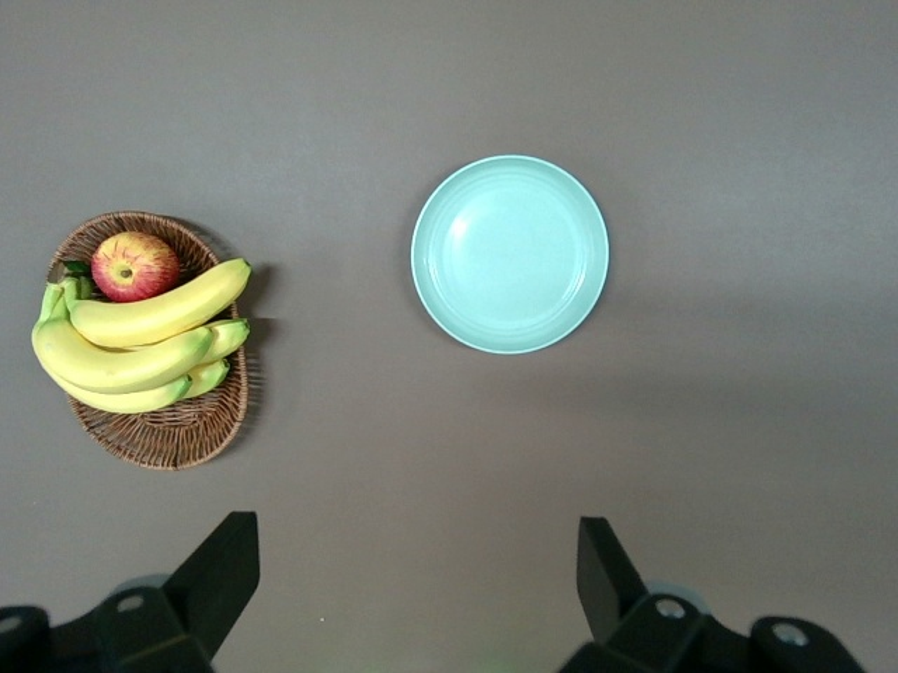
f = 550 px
> How far is the mint-green plate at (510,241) from my fingertips in inches? Digits only.
17.2
